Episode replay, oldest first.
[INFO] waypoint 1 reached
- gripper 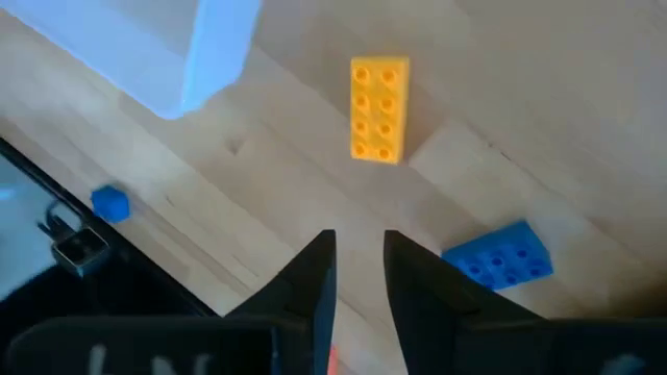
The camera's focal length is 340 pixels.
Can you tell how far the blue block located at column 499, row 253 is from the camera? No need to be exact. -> Depth: 23 cm.
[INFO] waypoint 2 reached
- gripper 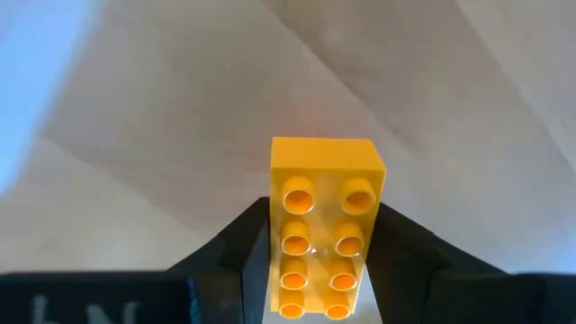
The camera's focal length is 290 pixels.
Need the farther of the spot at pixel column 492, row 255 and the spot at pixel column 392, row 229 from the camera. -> Farther: the spot at pixel column 492, row 255
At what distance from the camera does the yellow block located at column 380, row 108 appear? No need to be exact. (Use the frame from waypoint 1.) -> It's 21 cm away.
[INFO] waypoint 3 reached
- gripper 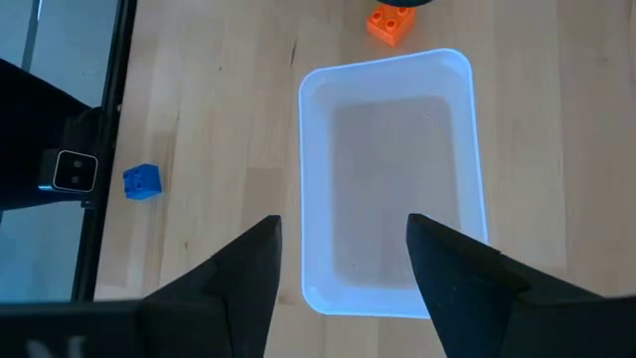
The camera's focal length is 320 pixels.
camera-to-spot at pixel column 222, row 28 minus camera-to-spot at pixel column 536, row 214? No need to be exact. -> Around 12 cm deeper.
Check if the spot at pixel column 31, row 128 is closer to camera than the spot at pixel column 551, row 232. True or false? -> false
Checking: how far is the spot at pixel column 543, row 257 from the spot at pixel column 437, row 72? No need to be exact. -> Around 17 cm.
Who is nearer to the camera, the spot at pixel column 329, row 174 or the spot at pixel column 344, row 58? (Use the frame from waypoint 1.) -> That would be the spot at pixel column 344, row 58.
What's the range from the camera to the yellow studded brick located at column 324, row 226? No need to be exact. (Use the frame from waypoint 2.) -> Looks like 9 cm.
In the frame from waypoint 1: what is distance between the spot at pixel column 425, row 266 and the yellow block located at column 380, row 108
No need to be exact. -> About 14 cm.
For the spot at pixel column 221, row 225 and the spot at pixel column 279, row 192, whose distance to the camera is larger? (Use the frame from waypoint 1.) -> I think the spot at pixel column 221, row 225.
